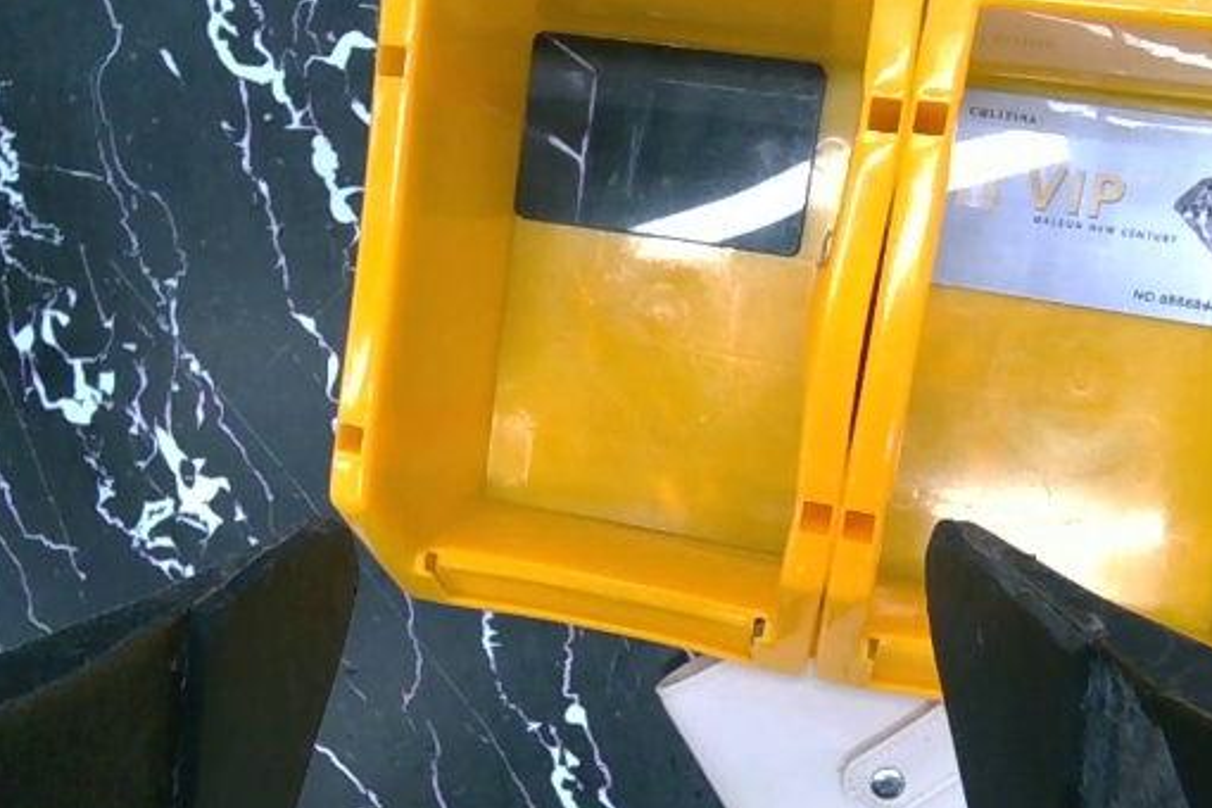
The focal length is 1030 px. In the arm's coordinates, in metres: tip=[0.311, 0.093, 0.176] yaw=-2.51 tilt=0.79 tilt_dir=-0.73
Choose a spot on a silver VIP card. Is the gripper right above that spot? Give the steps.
Silver VIP card: at (1101, 203)
Where the gripper would land: (765, 425)
Offset right in the image ~ 0.092 m
Offset up in the image ~ 0.063 m
Image right, in the arm's axes = (cos(yaw), sin(yaw)) = (cos(-2.51), sin(-2.51)) = (-0.807, -0.590)
Image up, in the arm's axes = (-sin(yaw), cos(yaw)) = (0.590, -0.807)
Move = offset right * image right + offset up * image up = 0.092 * (-0.807, -0.590) + 0.063 * (0.590, -0.807) = (-0.037, -0.105) m
New position = tip + move = (0.311, 0.093) + (-0.037, -0.105) = (0.274, -0.012) m
Distance to move = sqrt((-0.037)**2 + (-0.105)**2) = 0.111 m
Lined up (within 0.02 m)? 0.111 >= 0.02, so no
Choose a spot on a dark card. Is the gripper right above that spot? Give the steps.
Dark card: at (671, 143)
Where the gripper would land: (765, 425)
Offset right in the image ~ -0.028 m
Offset up in the image ~ 0.082 m
Image right, in the arm's axes = (cos(yaw), sin(yaw)) = (cos(-2.51), sin(-2.51)) = (-0.807, -0.590)
Image up, in the arm's axes = (-sin(yaw), cos(yaw)) = (0.590, -0.807)
Move = offset right * image right + offset up * image up = -0.028 * (-0.807, -0.590) + 0.082 * (0.590, -0.807) = (0.071, -0.050) m
New position = tip + move = (0.311, 0.093) + (0.071, -0.050) = (0.382, 0.043) m
Distance to move = sqrt(0.071**2 + (-0.050)**2) = 0.087 m
Lined up (within 0.02 m)? 0.087 >= 0.02, so no
